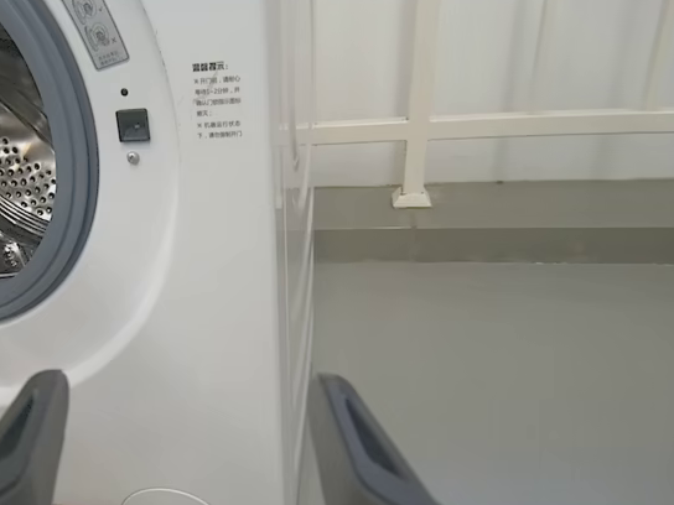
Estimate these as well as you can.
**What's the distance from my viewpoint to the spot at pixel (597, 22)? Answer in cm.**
Close to 112.9 cm.

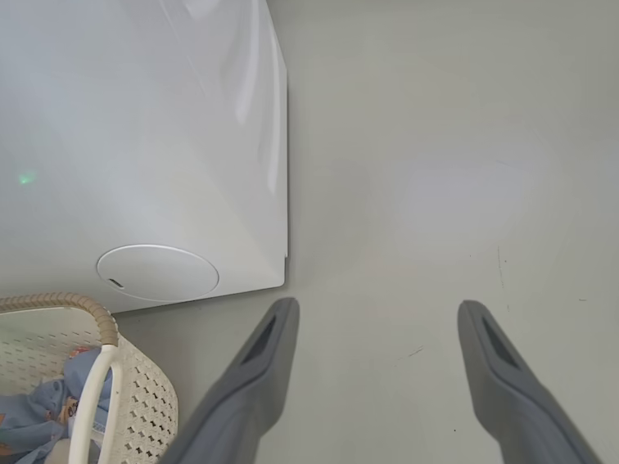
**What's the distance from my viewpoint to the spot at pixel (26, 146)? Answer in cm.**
Close to 26.5 cm.

